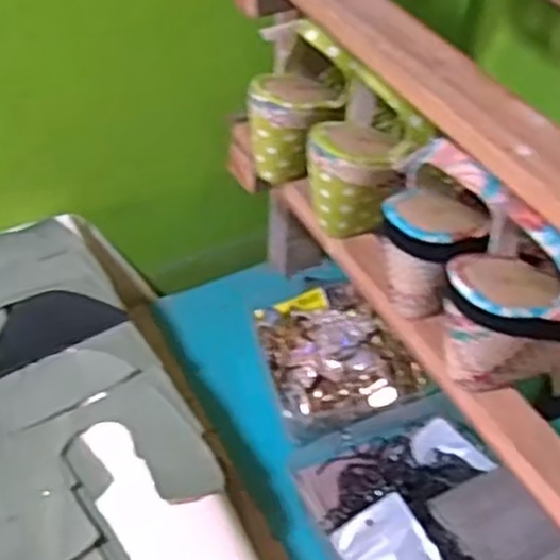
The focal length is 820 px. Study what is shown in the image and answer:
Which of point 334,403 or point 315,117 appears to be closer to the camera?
point 315,117

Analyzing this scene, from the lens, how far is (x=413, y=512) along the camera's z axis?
2.287 feet

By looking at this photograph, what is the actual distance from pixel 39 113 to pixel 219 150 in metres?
0.189

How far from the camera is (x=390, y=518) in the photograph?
0.691 m

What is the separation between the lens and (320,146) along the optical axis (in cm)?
61.6

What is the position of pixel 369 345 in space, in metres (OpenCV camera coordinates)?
(0.087, 0.065, 0.819)

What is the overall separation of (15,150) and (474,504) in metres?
0.530

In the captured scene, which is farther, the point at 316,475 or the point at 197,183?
the point at 197,183

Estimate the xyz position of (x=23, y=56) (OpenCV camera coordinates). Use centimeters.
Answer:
(-23.8, -20.7, 74.0)

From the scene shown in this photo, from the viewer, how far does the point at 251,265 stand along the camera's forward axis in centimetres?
101.6

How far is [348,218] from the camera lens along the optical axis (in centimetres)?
65.2

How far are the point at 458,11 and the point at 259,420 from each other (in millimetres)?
505

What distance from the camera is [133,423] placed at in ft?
2.177

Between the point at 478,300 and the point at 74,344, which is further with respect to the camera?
the point at 74,344

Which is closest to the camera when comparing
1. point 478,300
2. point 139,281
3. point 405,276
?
point 478,300

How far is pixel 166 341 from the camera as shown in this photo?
0.913 metres

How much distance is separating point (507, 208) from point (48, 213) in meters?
0.496

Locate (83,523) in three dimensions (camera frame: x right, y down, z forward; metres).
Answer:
(-0.147, 0.181, 0.606)

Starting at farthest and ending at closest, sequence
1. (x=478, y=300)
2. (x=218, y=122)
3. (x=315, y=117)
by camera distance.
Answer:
(x=218, y=122)
(x=315, y=117)
(x=478, y=300)

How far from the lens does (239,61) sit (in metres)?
0.803

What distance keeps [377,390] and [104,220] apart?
0.338m

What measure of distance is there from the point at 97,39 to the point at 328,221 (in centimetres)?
29.4

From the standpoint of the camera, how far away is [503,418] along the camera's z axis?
0.556 m
